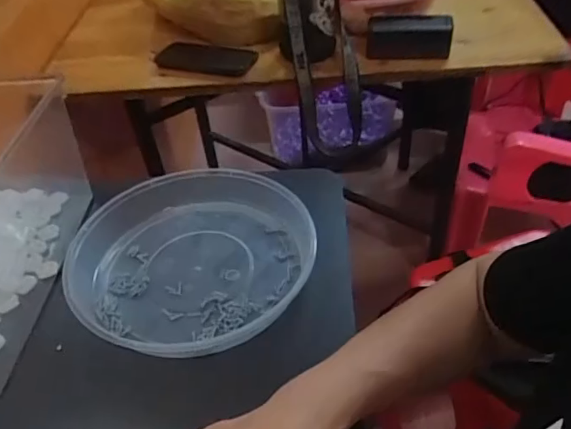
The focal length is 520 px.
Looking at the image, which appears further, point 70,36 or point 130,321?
point 70,36

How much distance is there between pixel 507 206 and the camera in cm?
122.2

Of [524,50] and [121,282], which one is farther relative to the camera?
[524,50]

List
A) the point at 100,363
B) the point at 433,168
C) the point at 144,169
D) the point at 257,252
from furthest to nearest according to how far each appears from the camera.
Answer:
the point at 433,168 → the point at 144,169 → the point at 257,252 → the point at 100,363

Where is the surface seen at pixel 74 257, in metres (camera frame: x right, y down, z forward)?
(-0.210, 0.043, 0.514)

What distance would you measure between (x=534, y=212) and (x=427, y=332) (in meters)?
0.979

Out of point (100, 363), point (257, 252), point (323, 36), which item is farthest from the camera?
point (323, 36)

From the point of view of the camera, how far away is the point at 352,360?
1.206 feet

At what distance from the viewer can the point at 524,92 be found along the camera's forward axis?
1.496 meters

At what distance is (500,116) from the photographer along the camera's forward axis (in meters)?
1.455

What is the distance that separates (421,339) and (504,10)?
2.640 feet

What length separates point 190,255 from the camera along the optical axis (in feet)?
1.759

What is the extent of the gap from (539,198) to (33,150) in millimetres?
1067

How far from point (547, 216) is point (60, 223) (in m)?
1.089

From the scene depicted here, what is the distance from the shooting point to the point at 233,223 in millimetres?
568

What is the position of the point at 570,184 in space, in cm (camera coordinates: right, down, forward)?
(65.5, -6.7, 119.8)

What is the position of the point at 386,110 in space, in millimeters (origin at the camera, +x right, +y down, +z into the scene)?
(368, -376, 1921)

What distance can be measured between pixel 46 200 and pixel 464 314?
48.8cm

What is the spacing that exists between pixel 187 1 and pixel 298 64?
240 mm

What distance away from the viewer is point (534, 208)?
1222 millimetres

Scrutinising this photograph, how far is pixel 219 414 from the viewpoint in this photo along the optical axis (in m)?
0.460

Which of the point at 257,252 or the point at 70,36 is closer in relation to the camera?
the point at 257,252

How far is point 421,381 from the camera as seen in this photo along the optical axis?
0.375 meters
